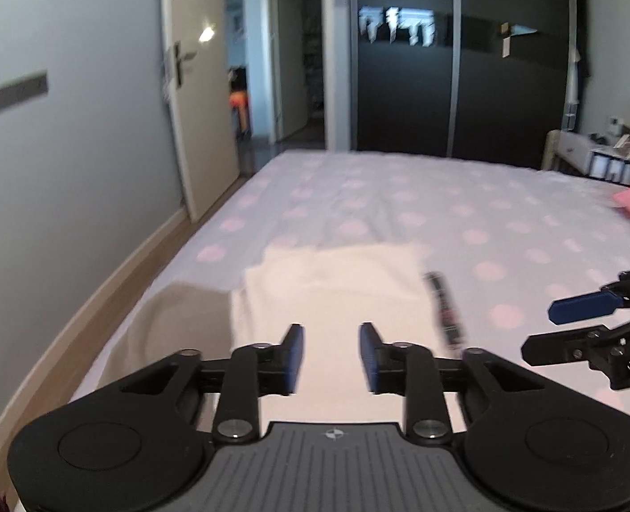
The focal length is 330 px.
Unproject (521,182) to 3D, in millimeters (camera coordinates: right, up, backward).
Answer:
(867, 310, -1184)

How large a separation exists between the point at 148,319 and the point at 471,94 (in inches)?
94.09

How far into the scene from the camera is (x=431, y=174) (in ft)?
4.032

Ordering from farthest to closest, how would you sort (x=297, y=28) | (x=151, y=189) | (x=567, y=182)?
(x=297, y=28) → (x=151, y=189) → (x=567, y=182)

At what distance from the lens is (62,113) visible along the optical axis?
0.979m

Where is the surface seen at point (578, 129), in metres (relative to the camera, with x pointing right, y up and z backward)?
(2.020, 0.984, -1.832)

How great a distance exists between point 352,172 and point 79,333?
136.8 cm

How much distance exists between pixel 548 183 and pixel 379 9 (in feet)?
5.329

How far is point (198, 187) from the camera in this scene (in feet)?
6.668

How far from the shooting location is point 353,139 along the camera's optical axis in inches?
93.78

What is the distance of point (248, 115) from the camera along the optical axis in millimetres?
3529

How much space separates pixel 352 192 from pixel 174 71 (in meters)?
1.335

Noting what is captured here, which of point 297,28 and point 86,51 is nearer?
point 86,51

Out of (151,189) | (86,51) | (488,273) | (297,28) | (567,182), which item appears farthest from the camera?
(297,28)

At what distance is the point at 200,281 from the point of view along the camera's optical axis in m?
0.732

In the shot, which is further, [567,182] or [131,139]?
[131,139]

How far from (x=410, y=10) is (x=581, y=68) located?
4.568 feet

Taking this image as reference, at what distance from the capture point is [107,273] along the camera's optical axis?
54.11 inches

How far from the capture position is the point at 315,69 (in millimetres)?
3583

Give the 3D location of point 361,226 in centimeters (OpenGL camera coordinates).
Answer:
(12.7, 8.2, -90.5)

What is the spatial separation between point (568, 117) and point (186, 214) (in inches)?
112.47

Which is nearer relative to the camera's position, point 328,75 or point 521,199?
point 521,199

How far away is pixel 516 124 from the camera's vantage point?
1993mm
